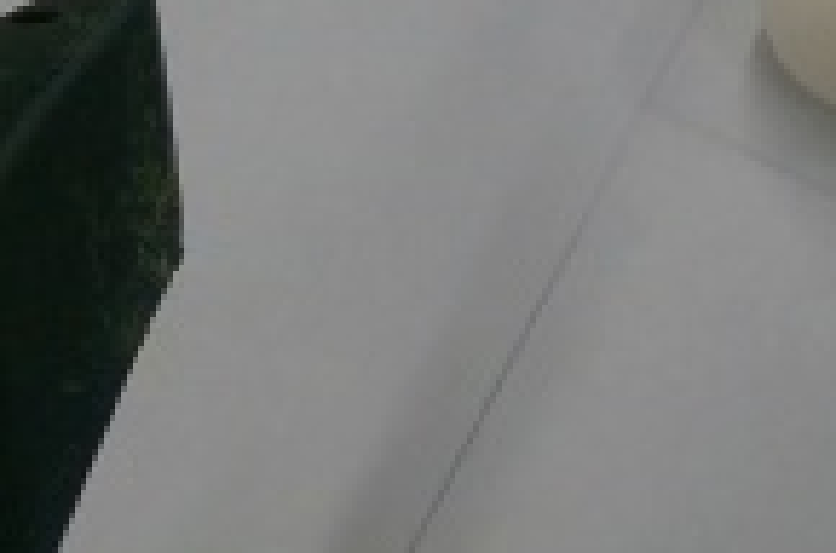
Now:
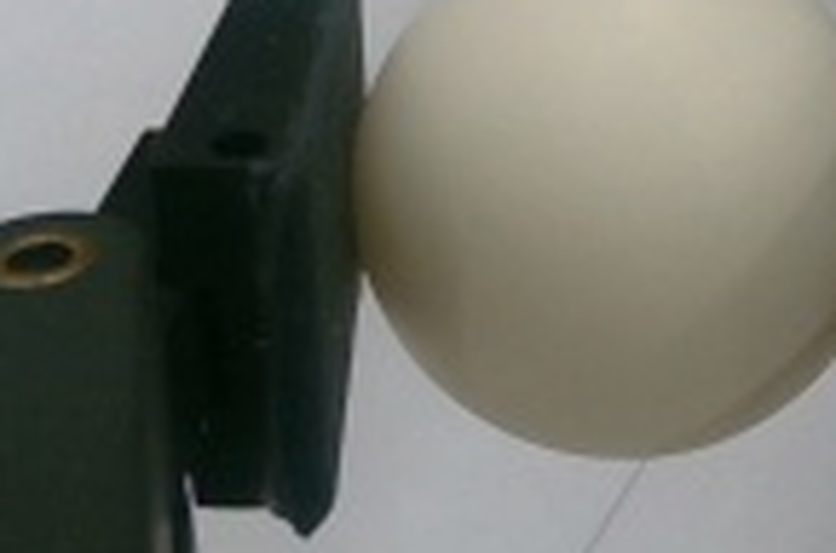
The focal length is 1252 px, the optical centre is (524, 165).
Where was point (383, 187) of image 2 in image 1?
moved
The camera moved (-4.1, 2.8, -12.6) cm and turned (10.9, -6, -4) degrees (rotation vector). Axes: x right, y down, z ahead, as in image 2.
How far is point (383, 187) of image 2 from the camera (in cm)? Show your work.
Match in image 1: it moved, so can't triangulate
Estimated depth ≈ 10.3 cm
